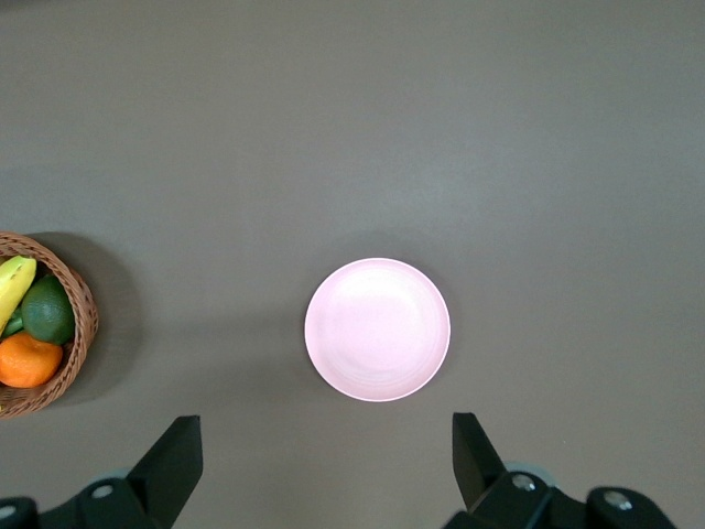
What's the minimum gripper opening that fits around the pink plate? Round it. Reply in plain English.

For the pink plate, the width is 20 cm.

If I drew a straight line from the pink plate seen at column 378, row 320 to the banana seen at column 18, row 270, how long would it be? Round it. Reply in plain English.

The distance separating the pink plate seen at column 378, row 320 and the banana seen at column 18, row 270 is roughly 46 cm.

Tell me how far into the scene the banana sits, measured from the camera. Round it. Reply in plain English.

The distance between the lens and the banana is 52 cm.

